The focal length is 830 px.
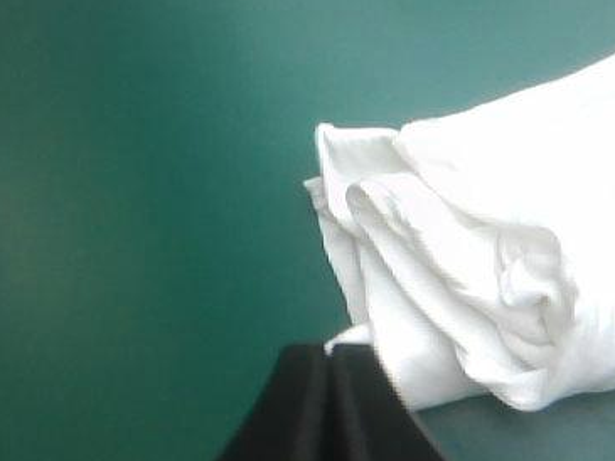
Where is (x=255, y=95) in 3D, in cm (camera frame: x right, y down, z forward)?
(-2.9, -7.6, 46.4)

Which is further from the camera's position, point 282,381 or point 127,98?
point 127,98

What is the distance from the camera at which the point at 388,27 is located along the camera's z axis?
0.460 m

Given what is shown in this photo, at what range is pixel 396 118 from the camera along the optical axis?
44.3cm

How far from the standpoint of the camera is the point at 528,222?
41.0 centimetres

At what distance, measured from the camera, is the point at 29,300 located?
457 millimetres

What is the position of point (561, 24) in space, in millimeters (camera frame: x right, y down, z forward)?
(136, -111, 440)

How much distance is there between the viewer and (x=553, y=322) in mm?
400

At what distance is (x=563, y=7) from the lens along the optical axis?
1.451 feet

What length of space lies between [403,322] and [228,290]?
0.095m

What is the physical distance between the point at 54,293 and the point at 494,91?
259 mm

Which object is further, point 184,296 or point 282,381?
point 184,296

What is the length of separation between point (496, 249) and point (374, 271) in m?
0.061

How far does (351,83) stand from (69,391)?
8.66 inches

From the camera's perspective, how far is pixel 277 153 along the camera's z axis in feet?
1.482

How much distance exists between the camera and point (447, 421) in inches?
15.65

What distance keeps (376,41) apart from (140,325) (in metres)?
0.200

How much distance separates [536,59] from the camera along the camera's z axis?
437 millimetres

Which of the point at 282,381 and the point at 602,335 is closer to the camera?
the point at 282,381

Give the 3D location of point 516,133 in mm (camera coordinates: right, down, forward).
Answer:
(107, -50, 423)

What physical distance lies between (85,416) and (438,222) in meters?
0.204
